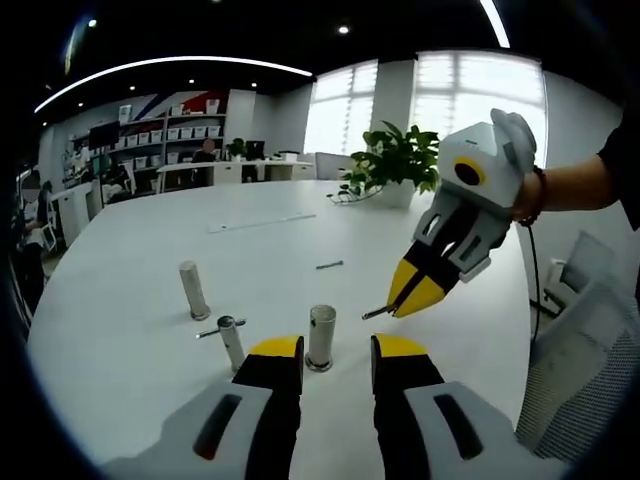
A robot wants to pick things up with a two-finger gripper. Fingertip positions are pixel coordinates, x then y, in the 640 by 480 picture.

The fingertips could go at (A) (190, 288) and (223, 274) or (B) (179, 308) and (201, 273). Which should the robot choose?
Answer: B

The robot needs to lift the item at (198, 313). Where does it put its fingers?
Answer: [[176, 294], [210, 285]]

